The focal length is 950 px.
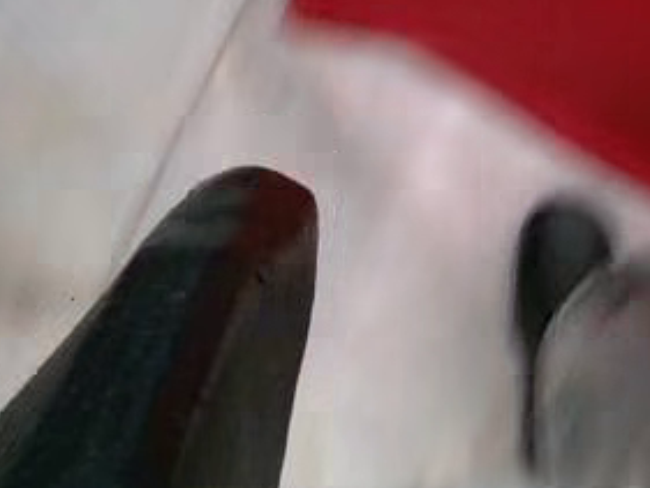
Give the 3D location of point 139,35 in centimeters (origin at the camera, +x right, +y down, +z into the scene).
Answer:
(-12.4, -14.2, 65.3)

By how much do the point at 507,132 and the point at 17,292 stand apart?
0.357 m

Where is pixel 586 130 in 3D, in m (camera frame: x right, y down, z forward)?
(0.166, -0.072, 0.578)

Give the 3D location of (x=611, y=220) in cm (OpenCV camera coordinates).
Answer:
(18.9, -1.4, 60.0)

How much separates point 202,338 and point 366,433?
1.928 ft

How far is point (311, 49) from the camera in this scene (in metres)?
0.626

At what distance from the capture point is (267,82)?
2.087 ft

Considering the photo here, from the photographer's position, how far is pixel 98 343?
70 millimetres

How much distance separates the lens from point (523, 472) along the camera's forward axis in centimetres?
62.5

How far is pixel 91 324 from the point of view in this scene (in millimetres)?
73

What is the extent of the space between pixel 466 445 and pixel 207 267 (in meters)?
0.578

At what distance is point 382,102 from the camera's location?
0.619 meters

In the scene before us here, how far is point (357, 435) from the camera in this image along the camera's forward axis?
64.4 cm

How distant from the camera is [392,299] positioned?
2.071 ft

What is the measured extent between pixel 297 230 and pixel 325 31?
0.547 meters

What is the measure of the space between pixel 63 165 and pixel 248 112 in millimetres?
135

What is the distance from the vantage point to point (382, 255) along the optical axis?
0.630 m

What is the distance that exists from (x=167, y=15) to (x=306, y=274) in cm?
57.9
